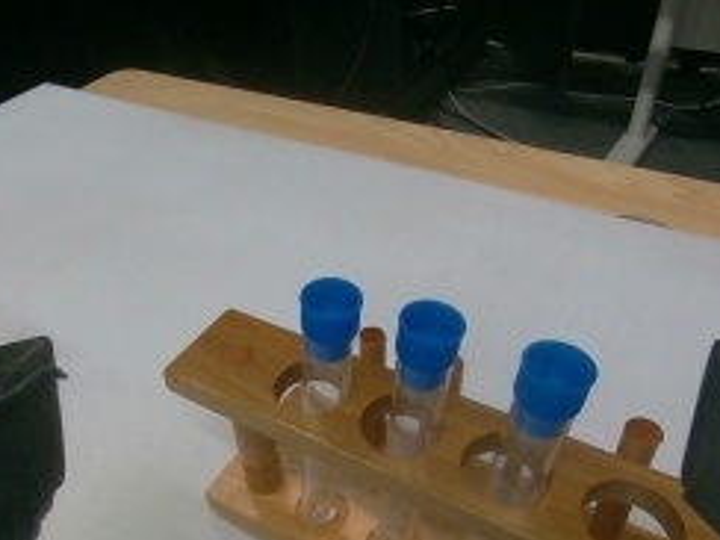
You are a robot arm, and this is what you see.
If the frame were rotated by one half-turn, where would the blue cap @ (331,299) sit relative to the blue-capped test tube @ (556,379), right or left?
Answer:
right
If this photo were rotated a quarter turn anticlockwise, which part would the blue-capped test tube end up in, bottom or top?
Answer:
top
